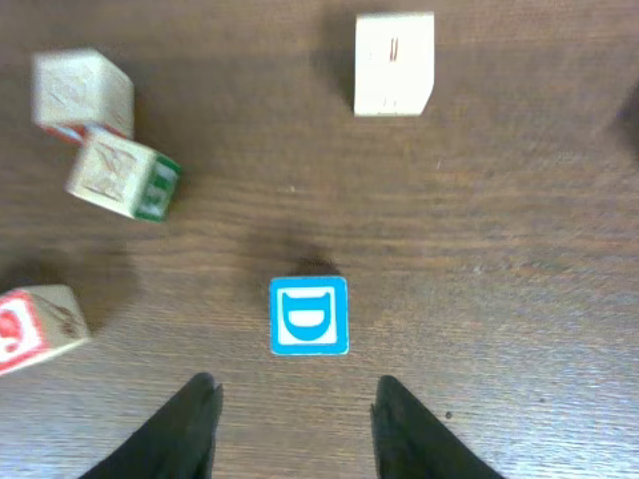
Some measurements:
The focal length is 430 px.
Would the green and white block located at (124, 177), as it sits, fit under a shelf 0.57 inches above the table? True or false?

false

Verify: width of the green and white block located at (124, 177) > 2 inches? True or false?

false

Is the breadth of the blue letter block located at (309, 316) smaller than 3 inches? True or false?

true

